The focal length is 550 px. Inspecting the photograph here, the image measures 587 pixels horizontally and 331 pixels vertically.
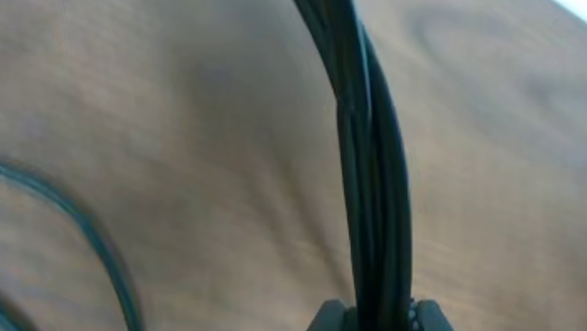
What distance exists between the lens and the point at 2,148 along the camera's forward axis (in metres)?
0.229

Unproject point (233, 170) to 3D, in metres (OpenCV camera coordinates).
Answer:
(-0.027, 0.002, 0.263)

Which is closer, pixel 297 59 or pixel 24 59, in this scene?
pixel 24 59

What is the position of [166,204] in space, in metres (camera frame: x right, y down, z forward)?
(-0.053, 0.016, 0.247)

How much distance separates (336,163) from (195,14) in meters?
0.102

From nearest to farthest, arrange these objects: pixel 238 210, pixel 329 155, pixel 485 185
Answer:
pixel 238 210
pixel 329 155
pixel 485 185

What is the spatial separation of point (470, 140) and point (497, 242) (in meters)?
0.065

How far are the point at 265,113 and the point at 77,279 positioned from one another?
4.34 inches

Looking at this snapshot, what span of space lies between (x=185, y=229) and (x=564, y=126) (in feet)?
0.916

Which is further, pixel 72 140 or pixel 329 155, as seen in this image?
pixel 329 155

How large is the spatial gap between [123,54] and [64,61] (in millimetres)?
24

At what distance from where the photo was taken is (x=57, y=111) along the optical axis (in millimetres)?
240

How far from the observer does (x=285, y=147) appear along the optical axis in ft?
0.909

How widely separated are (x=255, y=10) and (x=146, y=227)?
12.6cm

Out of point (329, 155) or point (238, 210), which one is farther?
point (329, 155)

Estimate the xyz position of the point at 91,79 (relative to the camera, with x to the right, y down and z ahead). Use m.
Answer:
(-0.085, -0.037, 0.249)

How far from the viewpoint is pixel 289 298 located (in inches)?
10.12

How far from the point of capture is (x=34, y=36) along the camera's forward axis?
24.4 cm

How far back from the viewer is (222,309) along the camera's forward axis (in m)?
0.244

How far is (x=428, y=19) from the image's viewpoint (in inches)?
13.54

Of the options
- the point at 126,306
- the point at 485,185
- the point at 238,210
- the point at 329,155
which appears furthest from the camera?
the point at 485,185

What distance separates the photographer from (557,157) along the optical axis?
36.2 centimetres

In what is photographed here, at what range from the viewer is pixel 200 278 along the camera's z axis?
0.244m
